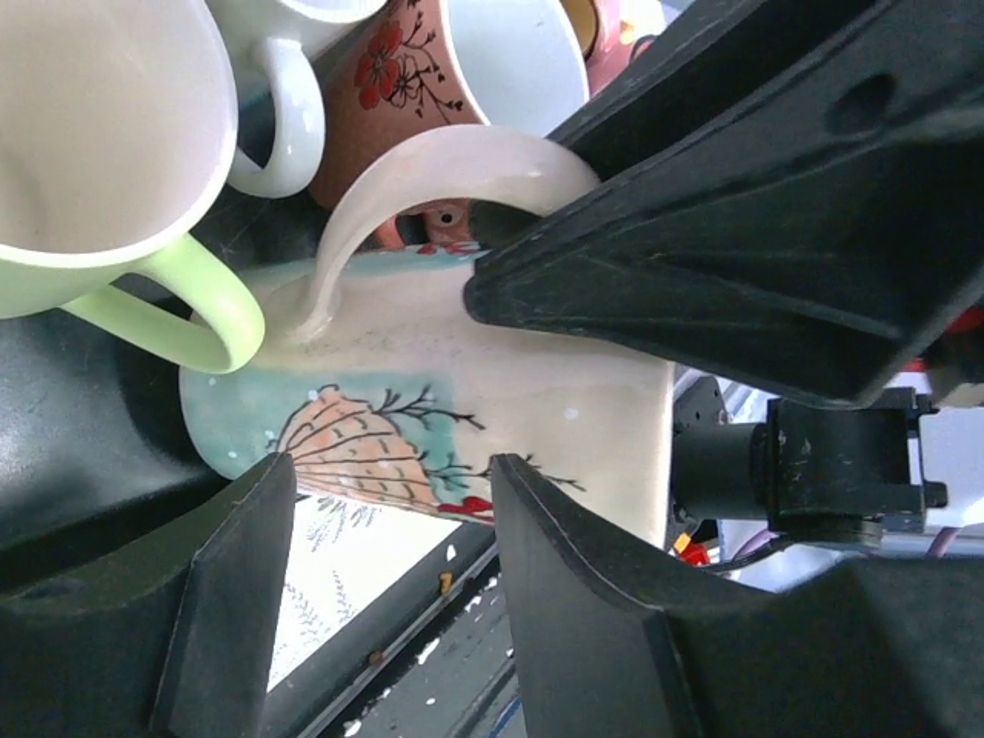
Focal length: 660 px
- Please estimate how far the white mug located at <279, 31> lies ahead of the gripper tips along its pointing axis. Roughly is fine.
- about 11 centimetres
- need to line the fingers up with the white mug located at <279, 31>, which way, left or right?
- left
